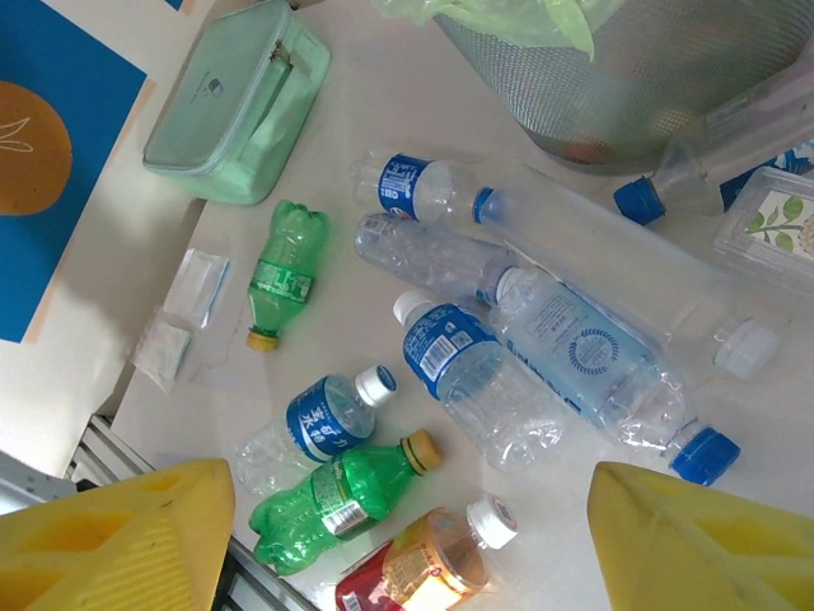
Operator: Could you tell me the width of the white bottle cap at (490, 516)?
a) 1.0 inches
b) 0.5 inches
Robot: a
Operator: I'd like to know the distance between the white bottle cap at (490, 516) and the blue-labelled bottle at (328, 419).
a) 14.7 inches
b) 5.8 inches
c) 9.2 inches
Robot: b
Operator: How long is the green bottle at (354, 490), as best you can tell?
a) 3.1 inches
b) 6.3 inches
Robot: b
